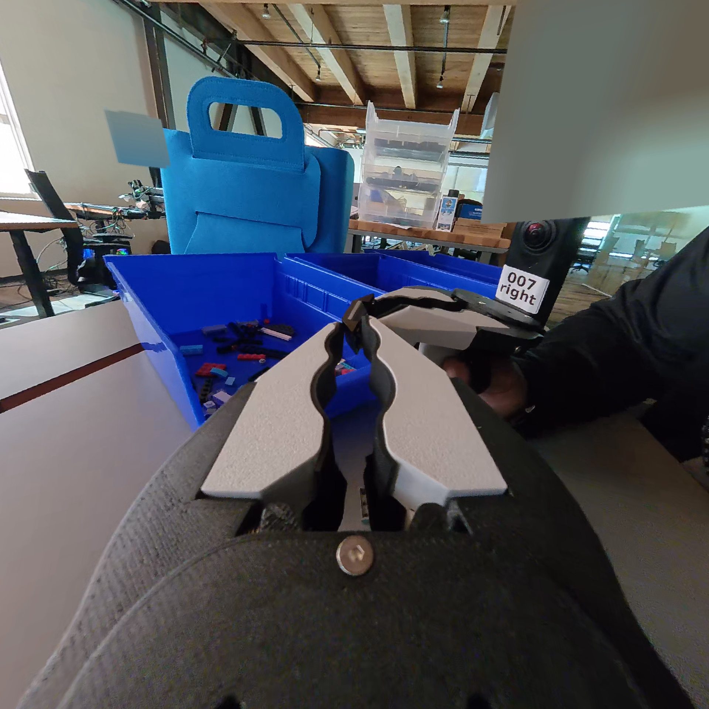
the spot at x=447, y=396 distance from viewpoint ... 9 cm
the spot at x=459, y=650 distance from viewpoint ... 4 cm
the spot at x=21, y=527 distance from viewpoint ... 17 cm
the spot at x=89, y=176 distance from viewpoint ... 339 cm
the spot at x=357, y=230 distance from viewpoint ... 156 cm
the spot at x=528, y=366 distance from viewpoint ... 28 cm
the spot at x=446, y=599 distance to camera ... 5 cm
